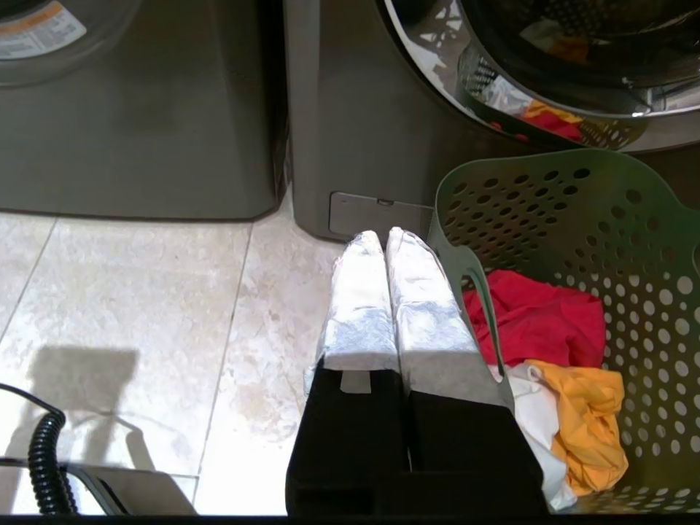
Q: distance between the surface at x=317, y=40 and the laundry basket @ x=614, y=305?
roughly 49.7 centimetres
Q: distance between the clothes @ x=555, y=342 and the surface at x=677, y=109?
roughly 29.2 centimetres
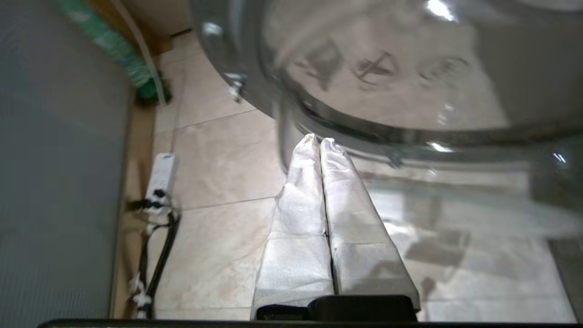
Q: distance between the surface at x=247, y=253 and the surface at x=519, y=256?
roughly 79.3 centimetres
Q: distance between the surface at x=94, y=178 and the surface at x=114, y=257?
roughly 30.2 centimetres
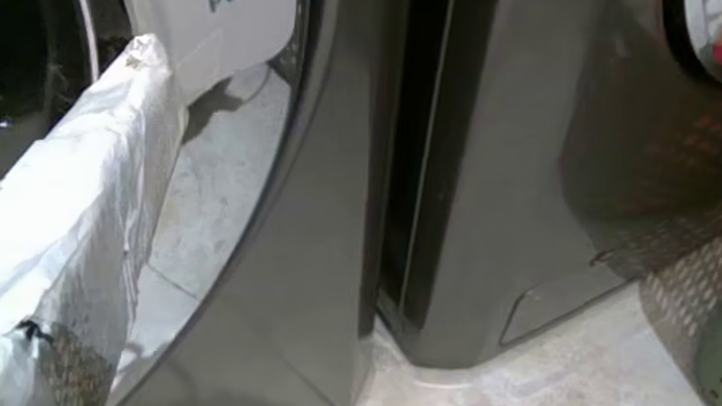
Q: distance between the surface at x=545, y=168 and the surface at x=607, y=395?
roughly 34.6 centimetres
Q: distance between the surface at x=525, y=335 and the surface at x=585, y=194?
roughly 23.5 centimetres
